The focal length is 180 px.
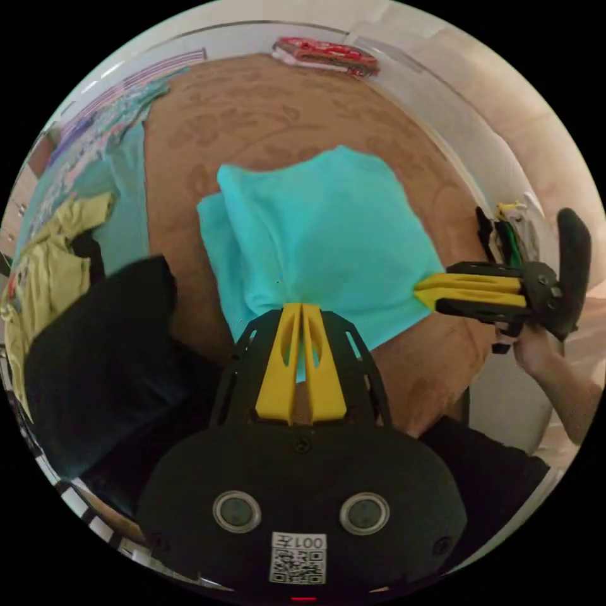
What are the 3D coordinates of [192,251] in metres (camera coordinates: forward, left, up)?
(0.190, 0.142, 0.073)

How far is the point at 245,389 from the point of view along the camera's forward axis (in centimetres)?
6.9

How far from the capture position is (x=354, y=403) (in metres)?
0.065

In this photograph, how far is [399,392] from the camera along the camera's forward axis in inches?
8.54

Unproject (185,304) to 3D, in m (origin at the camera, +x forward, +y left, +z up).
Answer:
(0.179, 0.140, 0.006)

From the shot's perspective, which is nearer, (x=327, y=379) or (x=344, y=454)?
(x=344, y=454)

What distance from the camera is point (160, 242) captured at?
18.1 cm

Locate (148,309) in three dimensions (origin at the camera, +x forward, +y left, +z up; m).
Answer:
(0.108, 0.125, 0.000)

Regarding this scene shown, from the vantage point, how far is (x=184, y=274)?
18.3 centimetres

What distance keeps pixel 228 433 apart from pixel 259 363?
0.121ft

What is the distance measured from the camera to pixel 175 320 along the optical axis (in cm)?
17.3

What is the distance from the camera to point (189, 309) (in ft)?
0.588

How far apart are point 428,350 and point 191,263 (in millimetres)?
362

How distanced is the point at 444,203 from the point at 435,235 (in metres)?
0.146

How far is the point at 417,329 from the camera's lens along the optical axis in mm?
243

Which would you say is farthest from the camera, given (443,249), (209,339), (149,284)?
(443,249)

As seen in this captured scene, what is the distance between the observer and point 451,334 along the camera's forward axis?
26.0cm

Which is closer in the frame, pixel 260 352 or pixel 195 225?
pixel 260 352

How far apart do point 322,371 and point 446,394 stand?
31.6 centimetres

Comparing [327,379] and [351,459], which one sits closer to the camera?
[351,459]

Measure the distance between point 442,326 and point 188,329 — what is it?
0.381 metres

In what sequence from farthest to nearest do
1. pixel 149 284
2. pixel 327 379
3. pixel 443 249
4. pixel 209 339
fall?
pixel 443 249 > pixel 209 339 > pixel 149 284 > pixel 327 379

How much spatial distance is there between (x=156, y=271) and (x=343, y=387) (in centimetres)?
17.3
